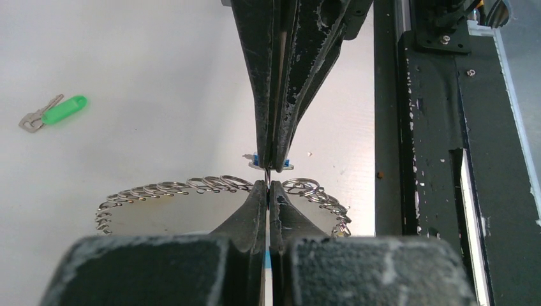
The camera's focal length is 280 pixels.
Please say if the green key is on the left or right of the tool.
left

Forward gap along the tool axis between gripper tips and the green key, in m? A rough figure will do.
0.16

